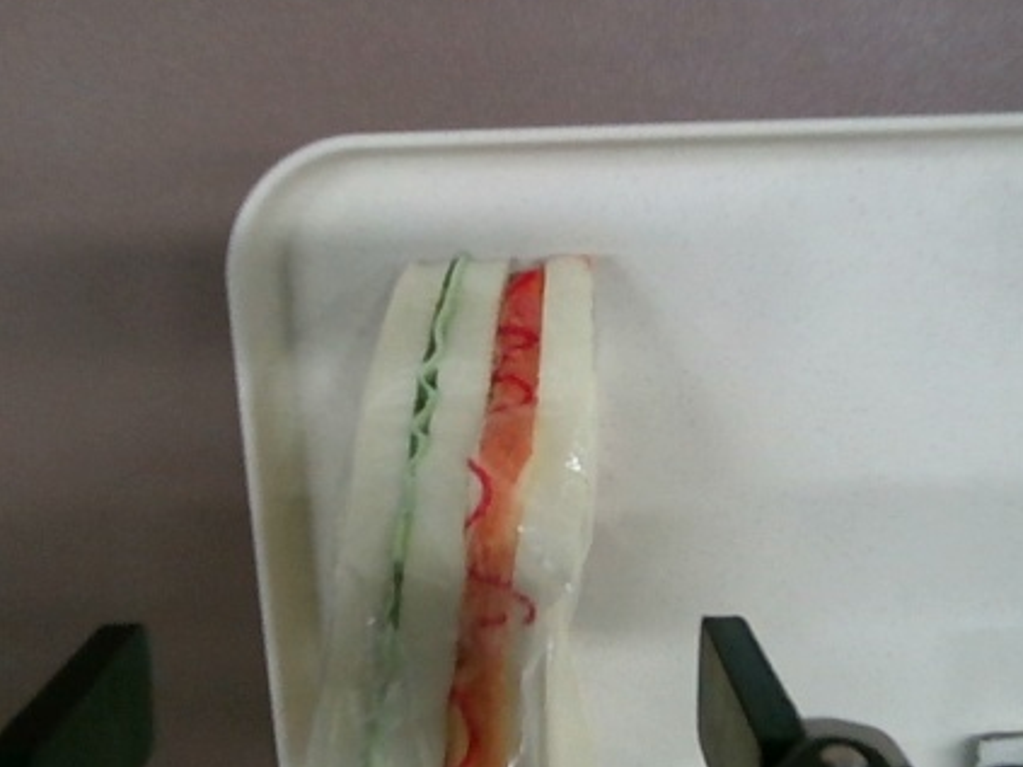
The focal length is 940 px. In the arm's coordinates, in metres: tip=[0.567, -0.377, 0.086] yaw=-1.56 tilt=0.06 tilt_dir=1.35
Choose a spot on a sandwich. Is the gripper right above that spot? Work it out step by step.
Sandwich: at (467, 579)
Where the gripper would land: (486, 589)
Error right in the picture ≈ -0.004 m
Error up in the picture ≈ 0.001 m
Picture right, in the arm's axes = (cos(yaw), sin(yaw)) = (cos(-1.56), sin(-1.56)) = (0.011, -1.000)
Picture up, in the arm's axes = (-sin(yaw), cos(yaw)) = (1.000, 0.011)
Move = error right · picture right + error up · picture up = -0.004 · (0.011, -1.000) + 0.001 · (1.000, 0.011) = (0.001, 0.004) m
Target = tip + move = (0.567, -0.377) + (0.001, 0.004) = (0.568, -0.373) m
Length of the move = √(0.001² + 0.004²) = 0.004 m
Lined up (within 0.02 m)? 0.004 < 0.02, so yes
